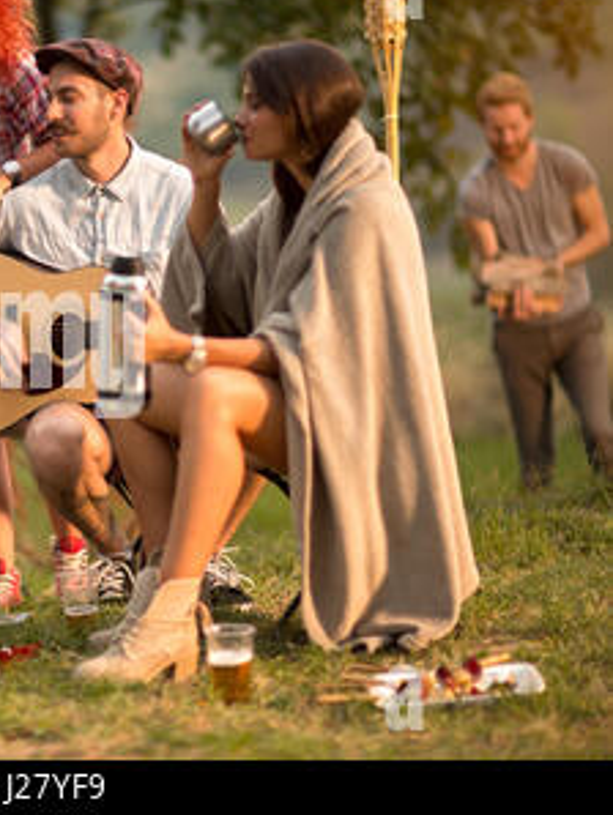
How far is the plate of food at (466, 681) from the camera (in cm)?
588.3
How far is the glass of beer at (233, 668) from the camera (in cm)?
598.0
